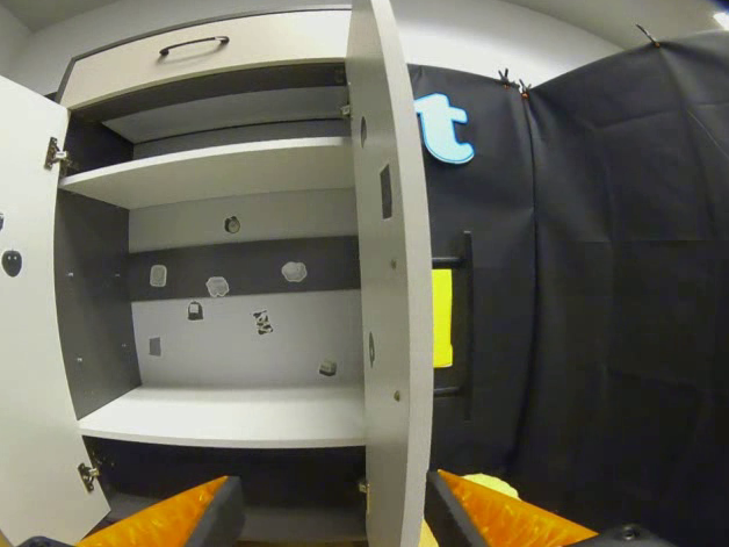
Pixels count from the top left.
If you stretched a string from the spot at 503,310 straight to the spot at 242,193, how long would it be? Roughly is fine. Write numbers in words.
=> Seventy-one centimetres.
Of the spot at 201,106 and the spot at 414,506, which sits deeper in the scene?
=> The spot at 201,106.
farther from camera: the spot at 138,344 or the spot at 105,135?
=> The spot at 138,344.
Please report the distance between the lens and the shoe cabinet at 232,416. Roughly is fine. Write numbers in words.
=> Fifty-six centimetres.
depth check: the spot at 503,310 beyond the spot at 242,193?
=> Yes.
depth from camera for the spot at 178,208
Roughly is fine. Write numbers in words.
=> Seventy-five centimetres.
